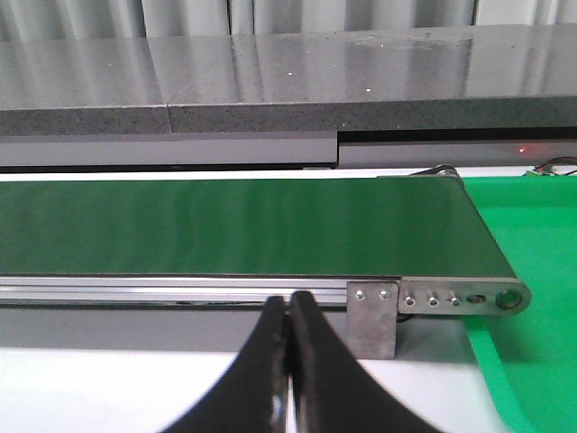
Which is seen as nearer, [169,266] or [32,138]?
[169,266]

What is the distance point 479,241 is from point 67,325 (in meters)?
0.329

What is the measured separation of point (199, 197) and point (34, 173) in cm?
38.5

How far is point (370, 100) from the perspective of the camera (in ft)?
1.812

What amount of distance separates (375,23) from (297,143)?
70.7 cm

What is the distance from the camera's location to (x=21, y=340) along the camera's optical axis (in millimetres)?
352

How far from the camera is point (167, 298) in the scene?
1.016ft

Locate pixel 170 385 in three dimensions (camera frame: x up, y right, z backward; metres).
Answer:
(-0.124, -0.079, -0.309)

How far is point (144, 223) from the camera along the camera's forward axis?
14.36 inches

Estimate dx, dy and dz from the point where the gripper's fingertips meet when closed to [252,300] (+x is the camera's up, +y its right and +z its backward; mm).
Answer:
(-33, -26, -189)

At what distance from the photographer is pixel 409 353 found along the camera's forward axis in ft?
1.066

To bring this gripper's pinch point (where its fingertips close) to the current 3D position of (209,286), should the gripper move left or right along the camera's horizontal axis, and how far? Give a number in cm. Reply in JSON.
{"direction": "left", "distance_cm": 5.5}

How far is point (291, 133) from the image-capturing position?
0.595 metres

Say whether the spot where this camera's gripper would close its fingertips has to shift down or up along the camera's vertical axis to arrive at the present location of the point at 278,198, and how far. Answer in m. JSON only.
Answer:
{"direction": "up", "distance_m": 0.039}

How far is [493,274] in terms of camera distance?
0.936ft

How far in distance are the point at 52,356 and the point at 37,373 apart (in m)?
0.016

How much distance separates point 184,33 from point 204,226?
0.988 m

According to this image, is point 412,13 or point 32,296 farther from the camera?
point 412,13

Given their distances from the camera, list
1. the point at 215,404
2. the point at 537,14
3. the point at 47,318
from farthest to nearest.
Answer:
the point at 537,14, the point at 47,318, the point at 215,404

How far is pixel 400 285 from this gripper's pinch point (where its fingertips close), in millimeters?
187

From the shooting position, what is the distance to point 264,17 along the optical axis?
1134 millimetres

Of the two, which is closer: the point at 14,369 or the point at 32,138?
the point at 14,369

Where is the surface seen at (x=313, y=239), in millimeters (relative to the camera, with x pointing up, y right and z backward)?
(-25, 21, -333)

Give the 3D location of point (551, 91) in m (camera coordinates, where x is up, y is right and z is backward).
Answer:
(0.140, 0.324, -0.547)

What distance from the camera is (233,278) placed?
0.988ft

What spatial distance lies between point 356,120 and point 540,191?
0.725ft

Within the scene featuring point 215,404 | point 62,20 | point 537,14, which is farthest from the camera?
point 62,20
